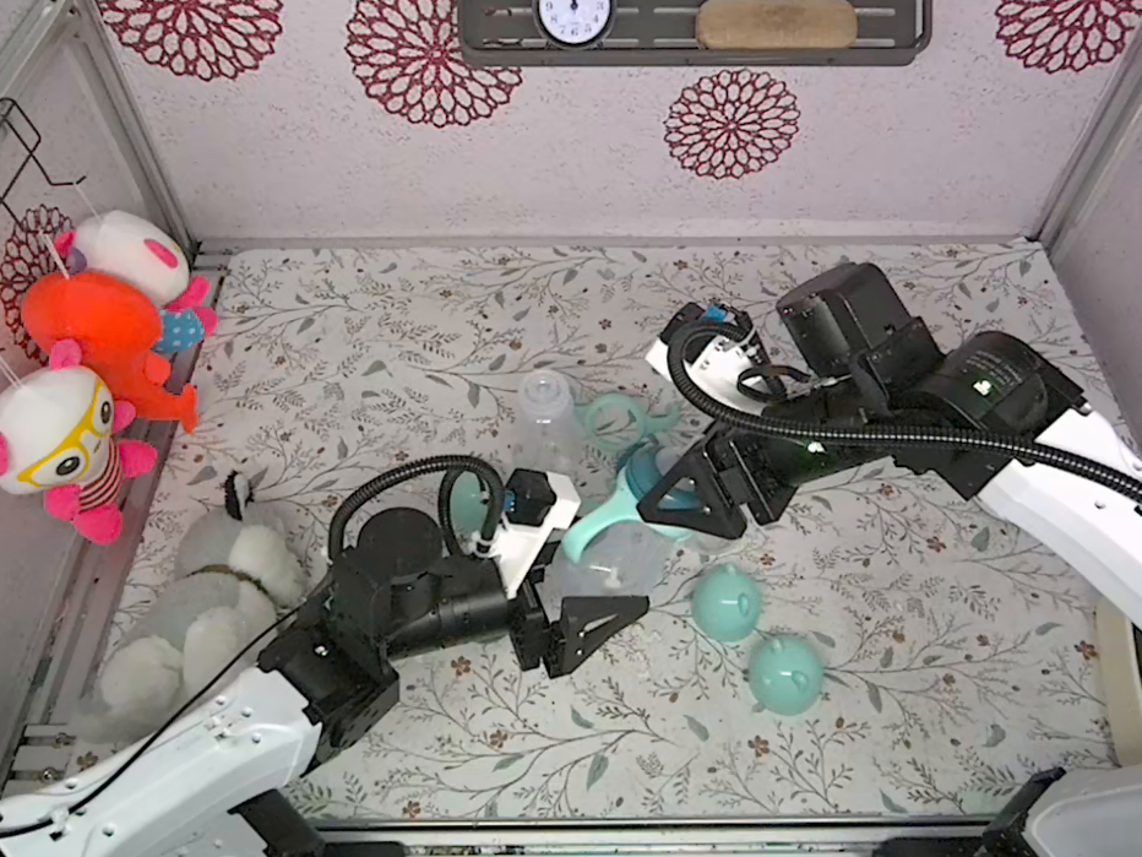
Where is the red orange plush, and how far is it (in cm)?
(115, 337), 91.3 cm
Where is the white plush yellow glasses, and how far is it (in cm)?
(54, 433), 80.7 cm
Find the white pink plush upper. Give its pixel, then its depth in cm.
(125, 245), 95.5 cm
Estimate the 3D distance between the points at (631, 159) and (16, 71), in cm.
68.9
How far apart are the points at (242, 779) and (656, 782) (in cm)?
41.0
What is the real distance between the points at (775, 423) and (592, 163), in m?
0.661
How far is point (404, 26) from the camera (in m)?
1.034
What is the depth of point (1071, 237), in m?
1.245
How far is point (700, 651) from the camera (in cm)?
88.9
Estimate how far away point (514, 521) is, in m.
0.640
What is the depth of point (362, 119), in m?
1.131
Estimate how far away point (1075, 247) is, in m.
1.240
